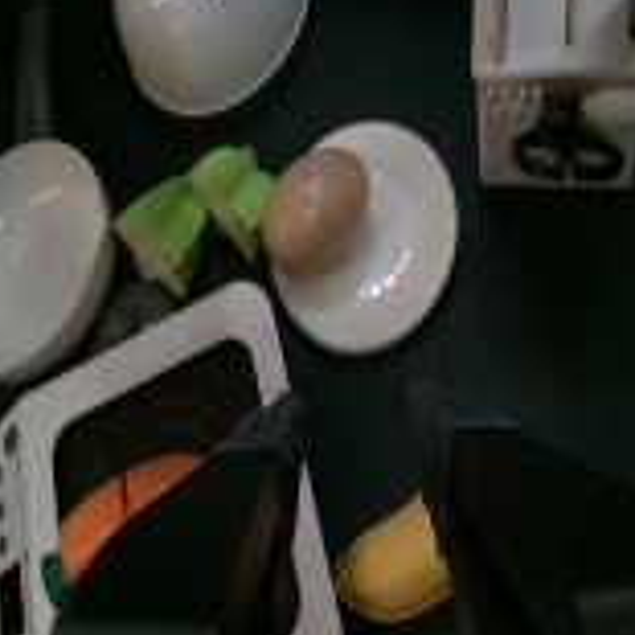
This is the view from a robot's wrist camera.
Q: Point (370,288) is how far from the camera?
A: 0.330 m
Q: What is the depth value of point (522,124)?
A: 0.266 m
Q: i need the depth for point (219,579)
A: 0.078 m
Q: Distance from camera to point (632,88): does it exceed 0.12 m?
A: yep
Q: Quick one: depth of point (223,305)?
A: 0.325 m
